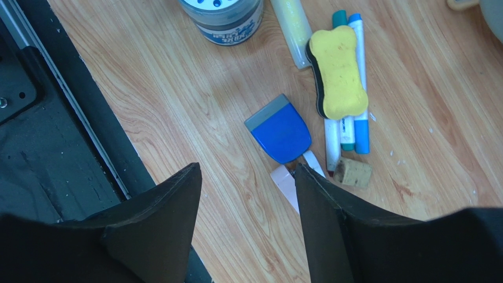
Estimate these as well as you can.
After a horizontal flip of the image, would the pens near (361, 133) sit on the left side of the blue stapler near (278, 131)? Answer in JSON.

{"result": "yes"}

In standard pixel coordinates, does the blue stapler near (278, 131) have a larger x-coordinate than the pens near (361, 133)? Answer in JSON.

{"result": "no"}

